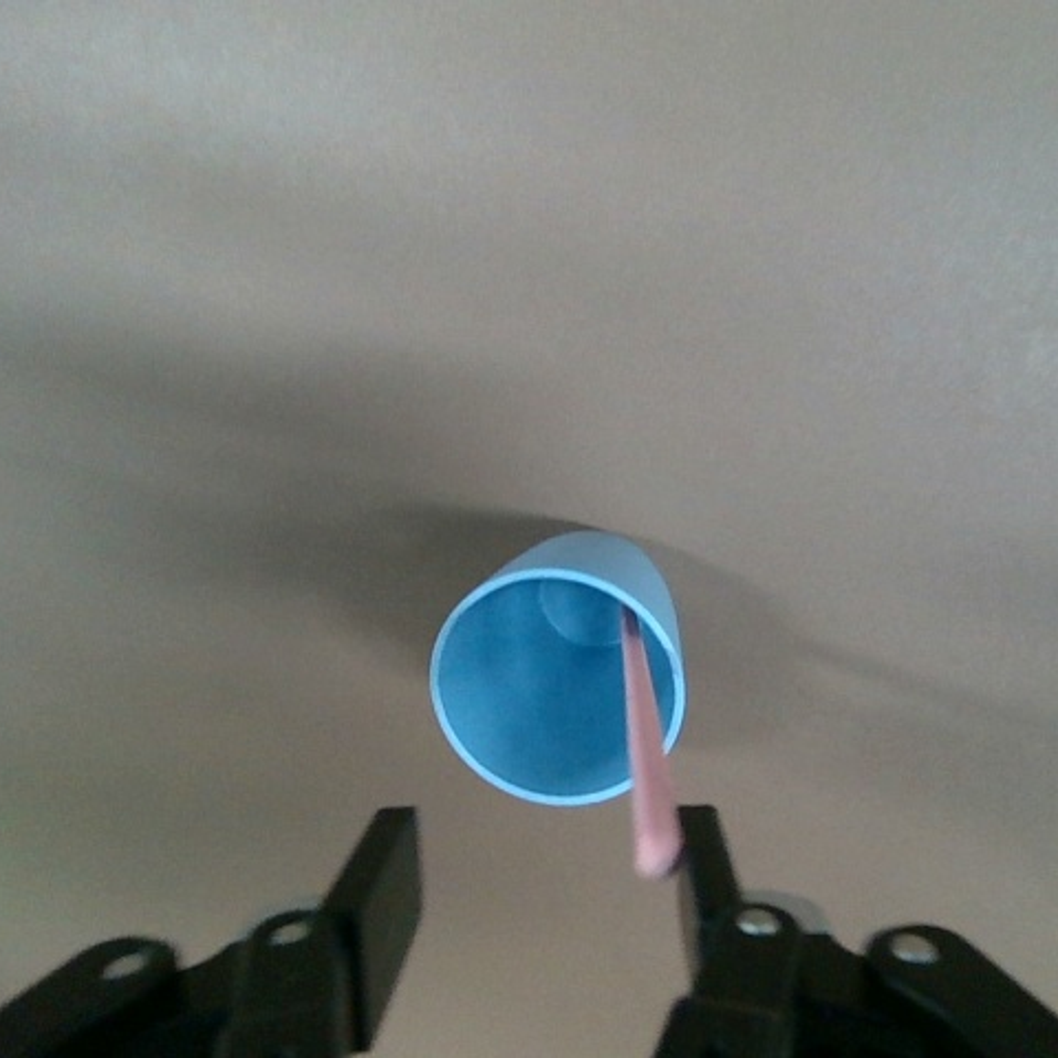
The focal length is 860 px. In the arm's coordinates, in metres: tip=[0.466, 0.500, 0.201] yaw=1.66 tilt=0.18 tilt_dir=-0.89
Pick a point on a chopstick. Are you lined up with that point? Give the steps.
Chopstick: pixel (649, 752)
Going straight down, the gripper lands at: (623, 632)
Gap right in the picture ≈ 0.016 m
Gap up in the picture ≈ 0.002 m
Picture right, in the arm's axes = (cos(yaw), sin(yaw)) = (cos(1.66), sin(1.66)) = (-0.089, 0.996)
Picture up, in the arm's axes = (-sin(yaw), cos(yaw)) = (-0.996, -0.089)
Move = gap right × picture right + gap up × picture up = 0.016 × (-0.089, 0.996) + 0.002 × (-0.996, -0.089) = (-0.003, 0.016) m
Goal = tip + move = (0.466, 0.500) + (-0.003, 0.016) = (0.463, 0.516) m
Distance to move = √((-0.003)² + 0.016²) = 0.016 m
Lined up (within 0.02 m)? 0.016 < 0.02, so yes
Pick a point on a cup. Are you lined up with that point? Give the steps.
Cup: pixel (556, 693)
Going straight down, the gripper lands at: (623, 632)
Gap right in the picture ≈ -0.031 m
Gap up in the picture ≈ -0.039 m
Picture right, in the arm's axes = (cos(yaw), sin(yaw)) = (cos(1.66), sin(1.66)) = (-0.089, 0.996)
Picture up, in the arm's axes = (-sin(yaw), cos(yaw)) = (-0.996, -0.089)
Move = gap right × picture right + gap up × picture up = -0.031 × (-0.089, 0.996) + (-0.039) × (-0.996, -0.089) = (0.042, -0.027) m
Goal = tip + move = (0.466, 0.500) + (0.042, -0.027) = (0.508, 0.473) m
Distance to move = √(0.042² + (-0.027)²) = 0.050 m
Lined up (within 0.02 m)? 0.050 ≥ 0.02, so no
